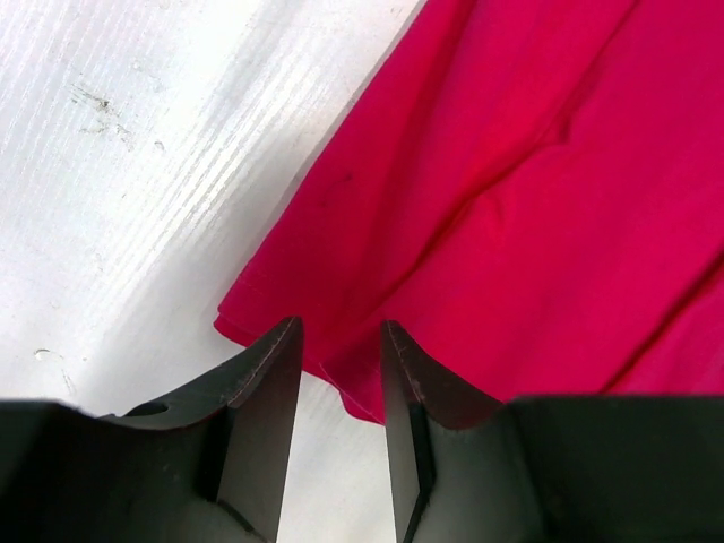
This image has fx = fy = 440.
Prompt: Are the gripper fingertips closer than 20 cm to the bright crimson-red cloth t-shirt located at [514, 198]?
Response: Yes

